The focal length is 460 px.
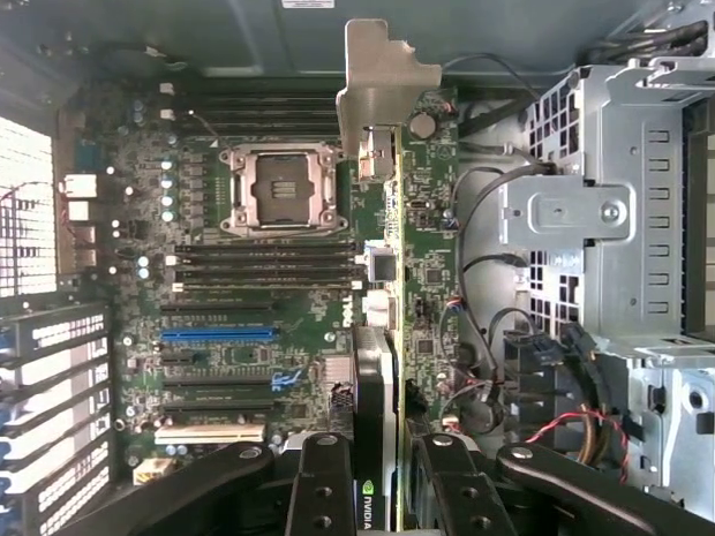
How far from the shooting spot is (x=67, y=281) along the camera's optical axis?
0.339 meters

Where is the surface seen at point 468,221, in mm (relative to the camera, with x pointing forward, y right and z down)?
(347, 85, -35)

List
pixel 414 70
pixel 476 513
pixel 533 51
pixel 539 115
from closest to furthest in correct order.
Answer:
pixel 476 513
pixel 414 70
pixel 533 51
pixel 539 115

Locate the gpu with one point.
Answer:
(375, 334)

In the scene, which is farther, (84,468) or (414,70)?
(84,468)

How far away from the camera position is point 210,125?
36.4cm

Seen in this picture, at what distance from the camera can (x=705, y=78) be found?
25.2cm

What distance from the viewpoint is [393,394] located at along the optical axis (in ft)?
0.430

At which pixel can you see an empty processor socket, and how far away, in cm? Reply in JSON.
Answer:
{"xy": [278, 186], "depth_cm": 36.7}

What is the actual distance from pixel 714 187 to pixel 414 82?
0.262m

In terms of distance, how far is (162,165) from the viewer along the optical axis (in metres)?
0.357

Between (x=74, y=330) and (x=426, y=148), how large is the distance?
298 mm

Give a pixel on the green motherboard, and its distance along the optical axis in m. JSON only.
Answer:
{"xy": [276, 276], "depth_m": 0.368}

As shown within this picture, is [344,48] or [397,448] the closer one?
[397,448]

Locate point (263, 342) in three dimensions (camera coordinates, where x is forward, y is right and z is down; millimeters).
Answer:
(372, -77, 62)

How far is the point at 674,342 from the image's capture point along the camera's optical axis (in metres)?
0.280

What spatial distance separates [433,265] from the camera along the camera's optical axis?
376 mm

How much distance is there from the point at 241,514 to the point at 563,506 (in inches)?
2.59

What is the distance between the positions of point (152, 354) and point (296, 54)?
0.262 m

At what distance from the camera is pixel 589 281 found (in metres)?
0.303

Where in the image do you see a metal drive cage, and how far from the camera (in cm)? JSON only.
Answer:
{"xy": [599, 208], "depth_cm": 29.9}
